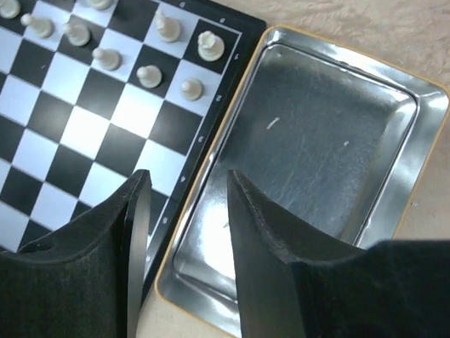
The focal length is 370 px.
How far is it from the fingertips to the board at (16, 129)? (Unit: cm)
19.8 cm
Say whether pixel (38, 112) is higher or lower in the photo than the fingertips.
higher
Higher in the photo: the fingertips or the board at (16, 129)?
the board at (16, 129)
